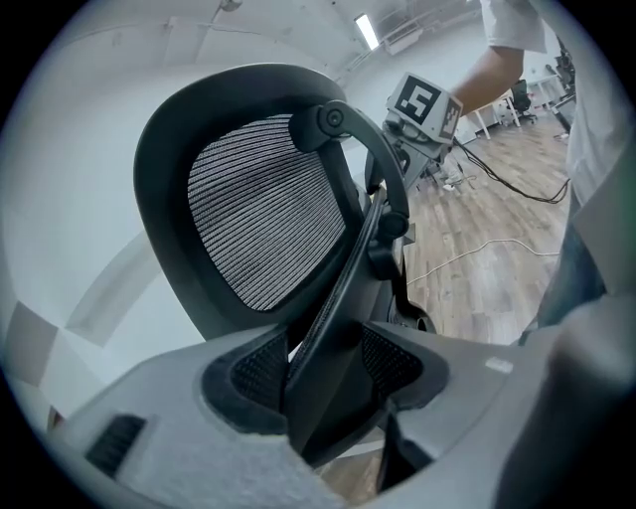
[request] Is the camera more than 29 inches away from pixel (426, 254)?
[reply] yes
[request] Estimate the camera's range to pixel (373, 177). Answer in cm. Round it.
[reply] 25 centimeters
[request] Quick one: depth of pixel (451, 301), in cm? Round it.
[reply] 84 centimeters
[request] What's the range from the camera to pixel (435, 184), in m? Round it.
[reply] 2.17 meters
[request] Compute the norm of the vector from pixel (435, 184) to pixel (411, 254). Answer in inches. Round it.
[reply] 71 inches
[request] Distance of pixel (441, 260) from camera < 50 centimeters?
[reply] no
